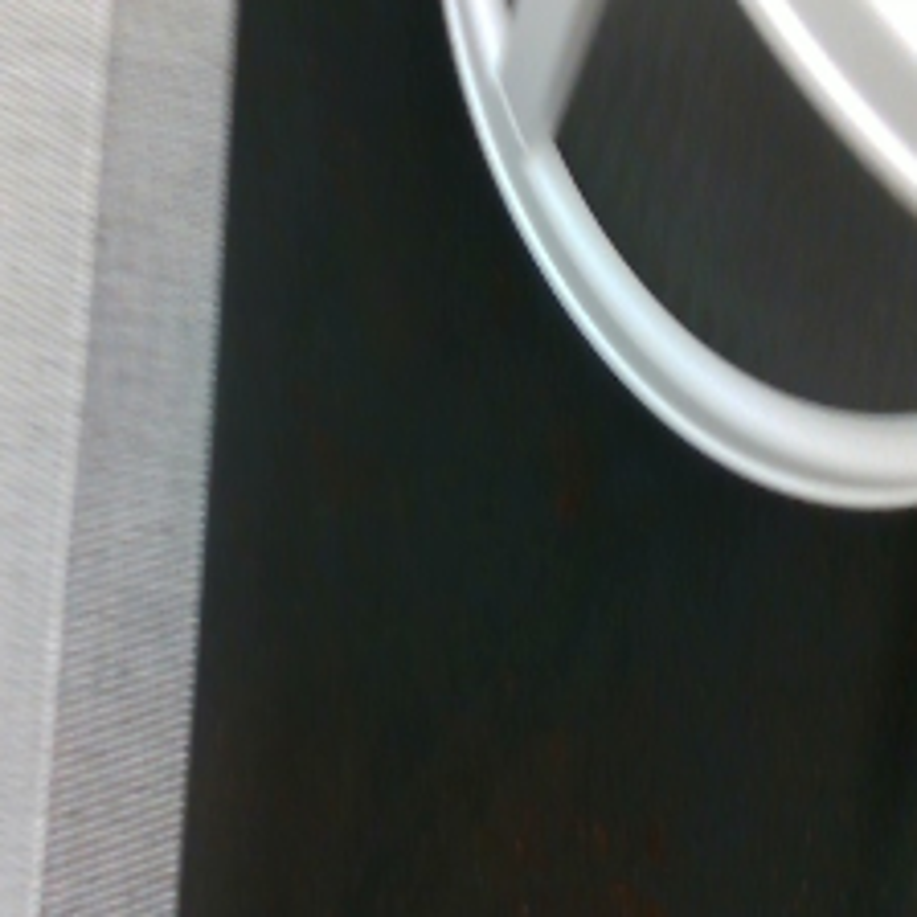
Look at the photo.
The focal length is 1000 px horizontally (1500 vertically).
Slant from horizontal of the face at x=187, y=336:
1 degree
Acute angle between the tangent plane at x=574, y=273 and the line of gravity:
27 degrees
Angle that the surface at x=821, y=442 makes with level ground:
11 degrees
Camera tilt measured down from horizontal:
78 degrees
